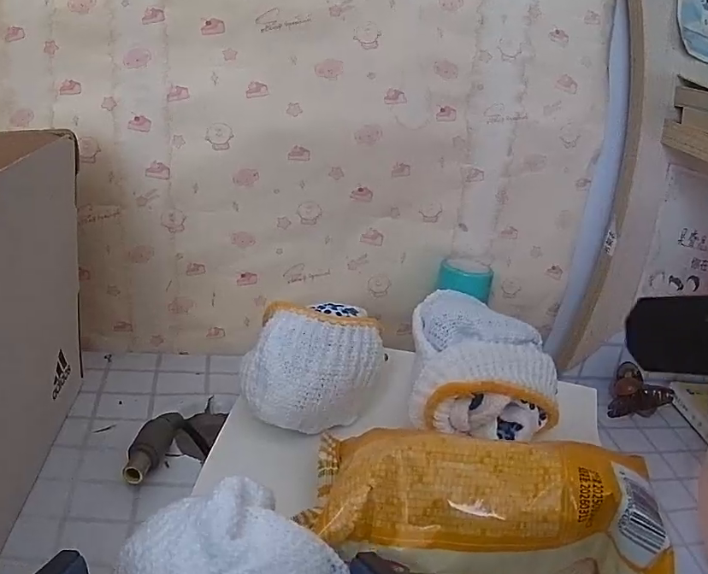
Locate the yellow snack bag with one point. (x=484, y=506)
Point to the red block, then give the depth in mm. I'd need a view that shows the red block, and this one doesn't.
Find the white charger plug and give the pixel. I can't find the white charger plug in this picture.
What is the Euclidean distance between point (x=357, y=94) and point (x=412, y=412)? About 142 mm
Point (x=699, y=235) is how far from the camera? About 316 mm
